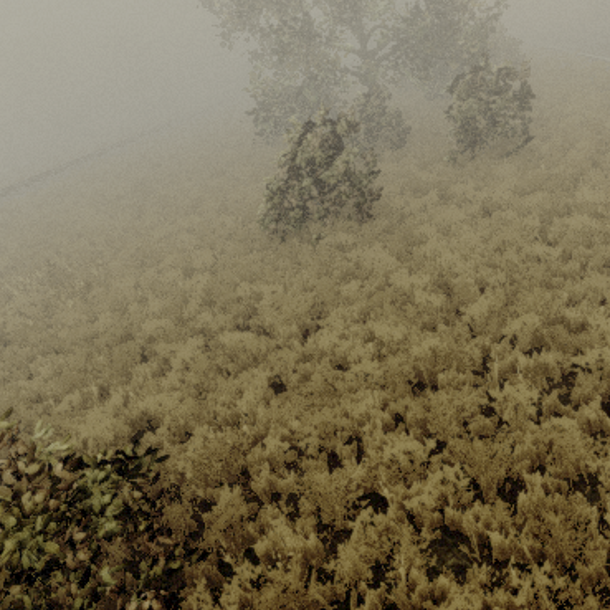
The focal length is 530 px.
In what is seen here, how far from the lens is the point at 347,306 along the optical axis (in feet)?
32.7

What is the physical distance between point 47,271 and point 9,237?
7.96m

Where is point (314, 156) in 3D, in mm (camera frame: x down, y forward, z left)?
(-3691, 12676, -261)

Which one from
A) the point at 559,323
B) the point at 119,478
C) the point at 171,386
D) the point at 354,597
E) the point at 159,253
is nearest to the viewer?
the point at 119,478

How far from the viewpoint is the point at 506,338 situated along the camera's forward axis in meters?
7.74

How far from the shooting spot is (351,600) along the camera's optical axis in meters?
5.22

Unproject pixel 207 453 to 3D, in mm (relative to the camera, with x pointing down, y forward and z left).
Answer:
(1896, 7262, 1249)

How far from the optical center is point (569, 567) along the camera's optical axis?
5.11 m

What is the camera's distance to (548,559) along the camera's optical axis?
4704 mm

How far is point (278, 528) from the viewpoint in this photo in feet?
19.4

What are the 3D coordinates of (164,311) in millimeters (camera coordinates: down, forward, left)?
(83, 12092, 3100)

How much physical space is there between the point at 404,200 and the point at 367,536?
34.9 feet

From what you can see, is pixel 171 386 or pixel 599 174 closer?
pixel 171 386

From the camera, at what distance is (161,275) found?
14.6 m

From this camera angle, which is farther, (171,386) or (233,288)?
(233,288)

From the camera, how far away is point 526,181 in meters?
13.2

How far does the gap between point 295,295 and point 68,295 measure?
6.85 metres

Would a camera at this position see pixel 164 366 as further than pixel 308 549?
Yes

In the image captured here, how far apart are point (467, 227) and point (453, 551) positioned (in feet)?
25.7

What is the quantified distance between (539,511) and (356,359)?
3624mm

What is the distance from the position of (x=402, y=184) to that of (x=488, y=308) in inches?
312

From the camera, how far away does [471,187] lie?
542 inches

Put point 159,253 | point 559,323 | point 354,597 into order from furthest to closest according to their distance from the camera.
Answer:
1. point 159,253
2. point 559,323
3. point 354,597
